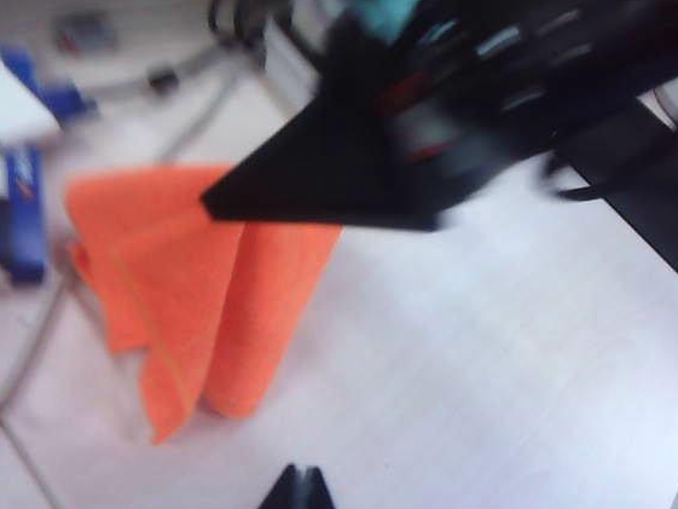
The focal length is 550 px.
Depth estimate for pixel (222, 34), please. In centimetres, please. 52.6cm
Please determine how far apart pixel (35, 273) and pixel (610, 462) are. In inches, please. 17.4in
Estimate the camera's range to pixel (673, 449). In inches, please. 18.8in
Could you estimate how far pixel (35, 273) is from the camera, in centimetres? 32.8cm
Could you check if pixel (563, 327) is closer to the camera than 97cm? Yes
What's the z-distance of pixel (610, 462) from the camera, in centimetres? 44.0cm
